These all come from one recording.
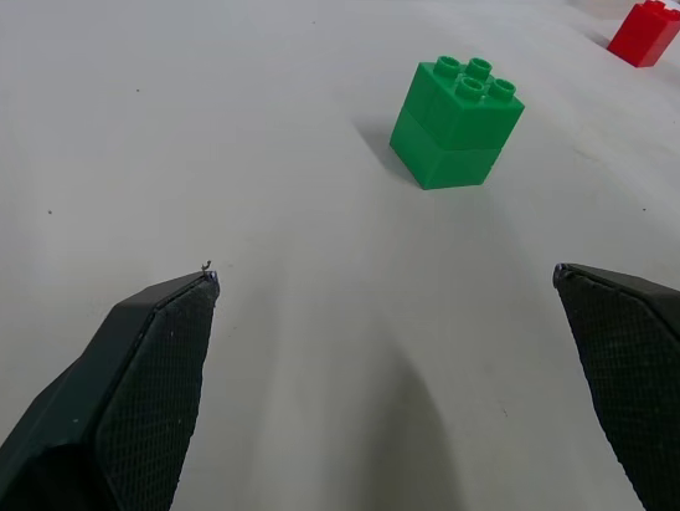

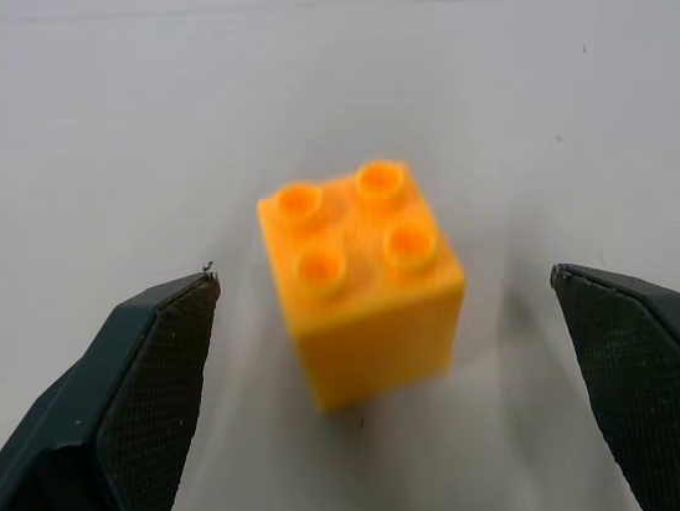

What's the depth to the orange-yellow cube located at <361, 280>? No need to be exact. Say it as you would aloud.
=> Ninety millimetres.
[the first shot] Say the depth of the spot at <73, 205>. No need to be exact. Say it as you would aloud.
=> One hundred forty-eight millimetres.
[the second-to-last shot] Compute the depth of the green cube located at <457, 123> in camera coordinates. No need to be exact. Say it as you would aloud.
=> One hundred seventy-three millimetres.
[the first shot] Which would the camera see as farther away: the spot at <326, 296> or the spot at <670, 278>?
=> The spot at <670, 278>.
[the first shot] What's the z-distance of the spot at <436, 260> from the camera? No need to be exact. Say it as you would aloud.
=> One hundred sixty-six millimetres.
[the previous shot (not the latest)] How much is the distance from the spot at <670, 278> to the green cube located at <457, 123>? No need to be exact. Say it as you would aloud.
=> One hundred seven millimetres.
